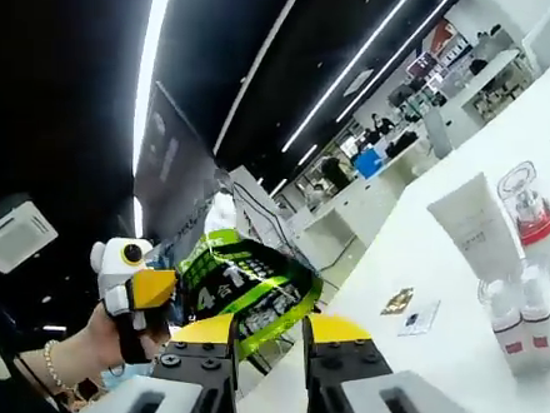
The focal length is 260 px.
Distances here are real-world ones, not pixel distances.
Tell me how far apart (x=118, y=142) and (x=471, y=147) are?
9.655ft

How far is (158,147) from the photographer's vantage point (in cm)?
76.3

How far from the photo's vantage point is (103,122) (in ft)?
6.715

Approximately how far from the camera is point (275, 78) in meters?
3.571

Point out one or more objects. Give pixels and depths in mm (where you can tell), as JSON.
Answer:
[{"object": "green-and-black printed pouch", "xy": [243, 287]}, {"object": "white tube", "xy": [475, 227], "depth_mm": 171}, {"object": "red-collared clear bottle", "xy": [534, 212]}]

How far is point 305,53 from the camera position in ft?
11.265

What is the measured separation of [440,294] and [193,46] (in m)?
2.668

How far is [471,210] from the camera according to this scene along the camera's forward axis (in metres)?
0.170

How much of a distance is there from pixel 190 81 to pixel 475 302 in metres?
2.972

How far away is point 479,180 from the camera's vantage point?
0.158 meters

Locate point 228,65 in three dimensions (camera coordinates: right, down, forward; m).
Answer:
(-0.533, -1.611, 2.694)

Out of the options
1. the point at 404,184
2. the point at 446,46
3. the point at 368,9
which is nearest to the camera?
the point at 404,184

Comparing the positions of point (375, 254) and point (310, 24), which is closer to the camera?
point (375, 254)

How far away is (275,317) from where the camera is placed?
11.5 centimetres

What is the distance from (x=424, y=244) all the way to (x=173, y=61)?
8.367ft

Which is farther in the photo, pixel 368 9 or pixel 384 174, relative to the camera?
pixel 368 9

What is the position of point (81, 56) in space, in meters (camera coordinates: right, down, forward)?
(-1.469, -1.132, 1.369)

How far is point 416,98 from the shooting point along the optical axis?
4482 millimetres
